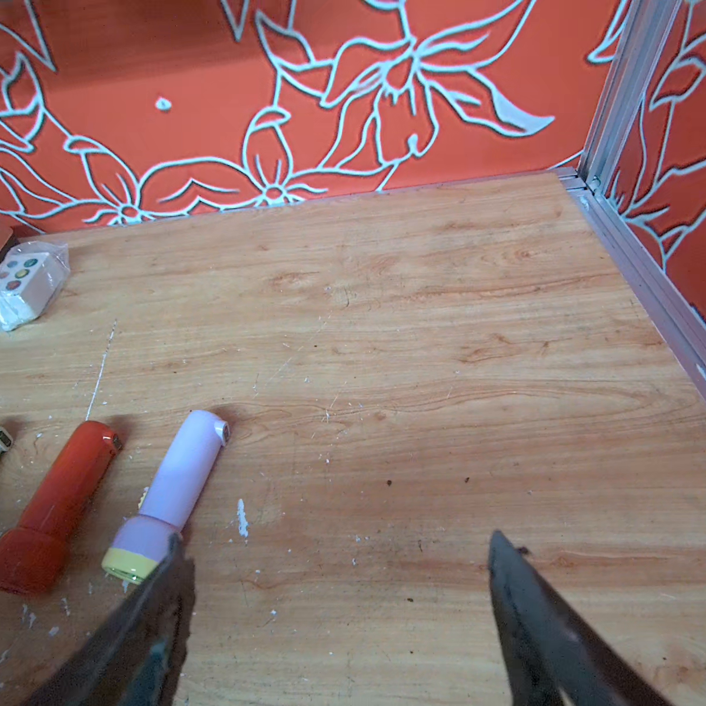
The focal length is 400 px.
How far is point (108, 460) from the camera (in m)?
0.344
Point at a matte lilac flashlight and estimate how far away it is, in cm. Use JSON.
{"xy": [137, 550], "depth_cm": 25.9}
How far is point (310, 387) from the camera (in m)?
0.376
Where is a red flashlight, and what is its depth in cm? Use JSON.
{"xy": [24, 565], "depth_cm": 27.3}
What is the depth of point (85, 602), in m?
0.285
